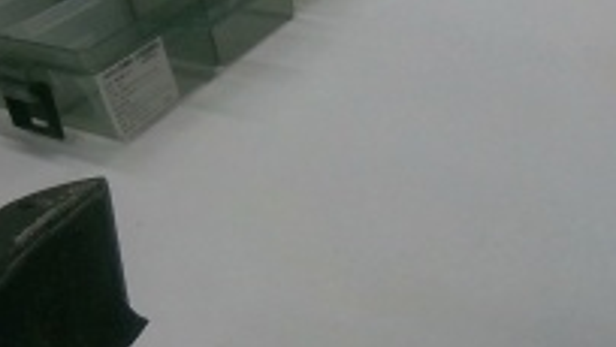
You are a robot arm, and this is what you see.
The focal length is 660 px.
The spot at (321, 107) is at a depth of 282 millimeters.
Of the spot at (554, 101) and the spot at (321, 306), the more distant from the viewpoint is the spot at (554, 101).
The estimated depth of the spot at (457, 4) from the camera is 339 millimeters.
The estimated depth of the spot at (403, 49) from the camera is 310 millimeters.
